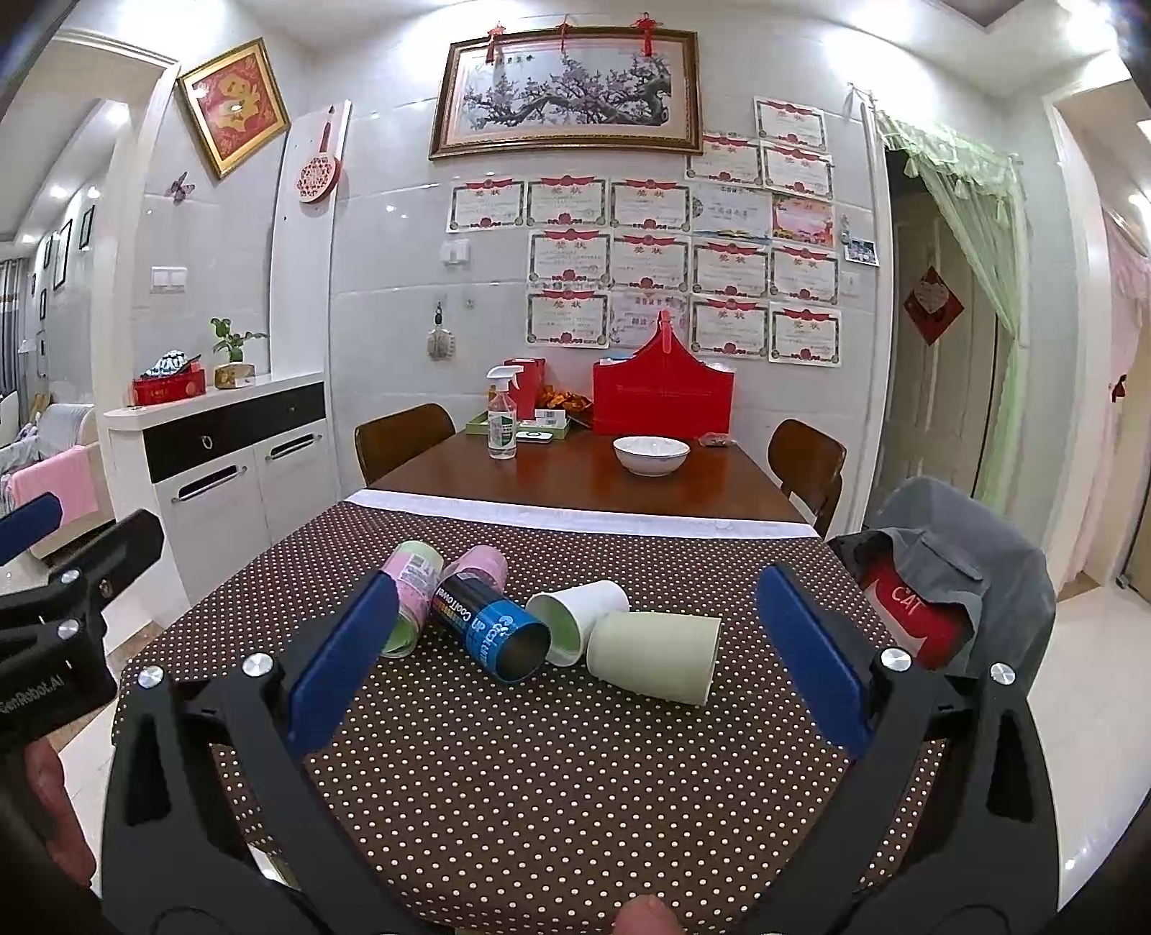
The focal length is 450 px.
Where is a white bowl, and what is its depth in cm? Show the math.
Pixel: (649, 456)
Opposite edges: (616, 454), (685, 458)
Apparent size = √((685 - 616)² + (458 - 454)²) = 69 px
Actual size ≈ 14.9 cm
Distance from the camera = focal length · actual size / apparent size = 450 · 14.9 / 69 = 97.2 cm
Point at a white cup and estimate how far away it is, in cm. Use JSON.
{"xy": [573, 611], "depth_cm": 37.2}
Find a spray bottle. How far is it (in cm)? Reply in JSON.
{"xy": [501, 407], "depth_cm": 103.6}
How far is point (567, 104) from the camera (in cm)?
124.7
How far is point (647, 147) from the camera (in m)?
1.263
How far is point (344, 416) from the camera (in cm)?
165.6
